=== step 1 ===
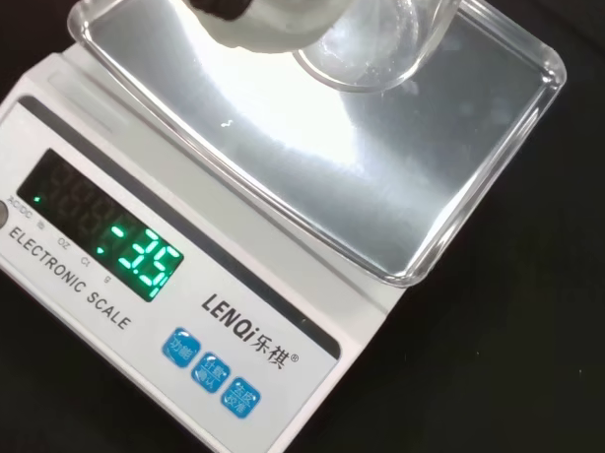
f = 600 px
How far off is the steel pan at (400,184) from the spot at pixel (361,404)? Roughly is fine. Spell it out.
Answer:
eleven centimetres
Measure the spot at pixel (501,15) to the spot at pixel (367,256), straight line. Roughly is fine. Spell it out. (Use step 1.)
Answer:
fifteen centimetres
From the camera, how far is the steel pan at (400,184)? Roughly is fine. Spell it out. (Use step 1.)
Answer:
twenty-six centimetres
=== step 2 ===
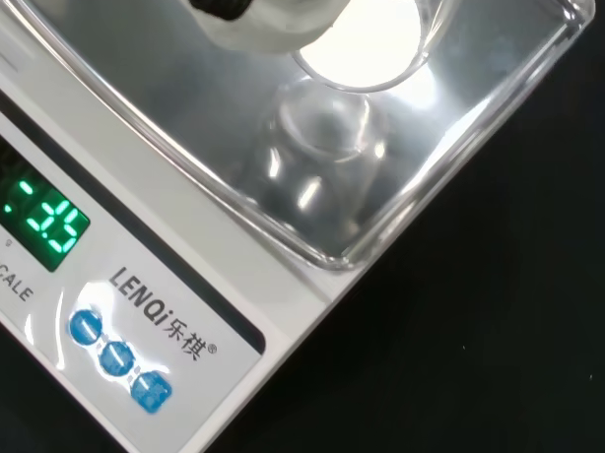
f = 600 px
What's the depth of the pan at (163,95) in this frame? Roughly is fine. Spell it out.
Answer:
twenty centimetres
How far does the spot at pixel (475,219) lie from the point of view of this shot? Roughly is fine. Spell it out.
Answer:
twenty-eight centimetres
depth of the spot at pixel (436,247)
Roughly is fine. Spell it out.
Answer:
twenty-eight centimetres
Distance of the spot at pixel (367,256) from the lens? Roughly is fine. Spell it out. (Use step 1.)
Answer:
twenty-four centimetres
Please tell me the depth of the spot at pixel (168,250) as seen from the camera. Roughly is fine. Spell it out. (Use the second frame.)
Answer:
twenty-one centimetres
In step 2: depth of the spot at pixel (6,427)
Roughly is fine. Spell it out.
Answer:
twenty-four centimetres
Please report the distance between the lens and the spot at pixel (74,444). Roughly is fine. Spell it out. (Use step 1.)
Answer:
twenty-seven centimetres
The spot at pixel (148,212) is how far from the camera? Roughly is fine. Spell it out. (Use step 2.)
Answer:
twenty-one centimetres
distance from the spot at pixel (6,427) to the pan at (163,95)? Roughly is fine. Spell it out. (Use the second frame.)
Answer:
fifteen centimetres
